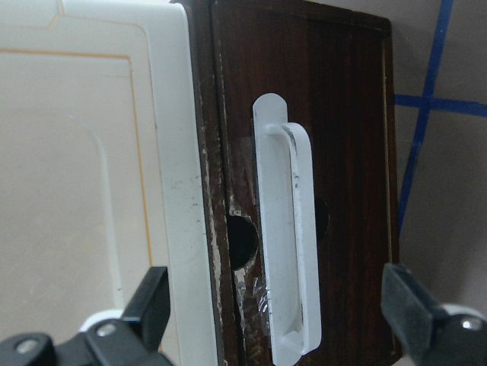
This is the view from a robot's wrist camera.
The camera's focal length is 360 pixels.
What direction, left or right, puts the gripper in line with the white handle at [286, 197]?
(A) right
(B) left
A

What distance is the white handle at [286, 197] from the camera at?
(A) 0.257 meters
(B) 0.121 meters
A

